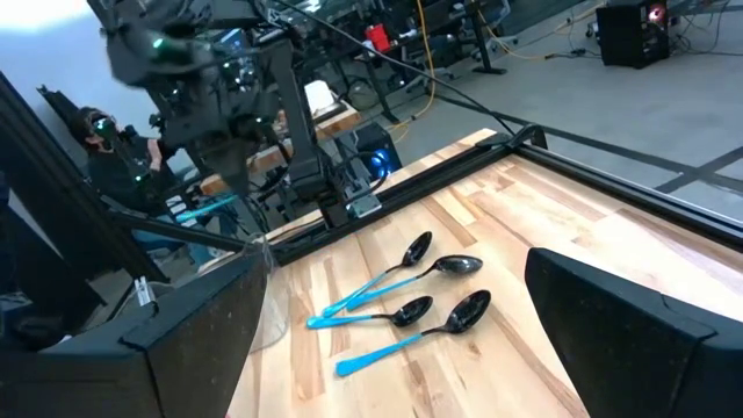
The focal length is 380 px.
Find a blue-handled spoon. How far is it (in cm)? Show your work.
Location: (468, 312)
Edges: (345, 375), (489, 302)
Size in pixels = √((489 − 345)² + (375 − 302)²) = 161 px
Real size ≈ 19.0 cm
Distance from the camera = focal length × real size ÷ size in pixels = 380 × 19.0 ÷ 161 = 44.8 cm
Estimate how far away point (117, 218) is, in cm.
64.6
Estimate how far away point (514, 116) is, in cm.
334.0
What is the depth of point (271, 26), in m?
0.66
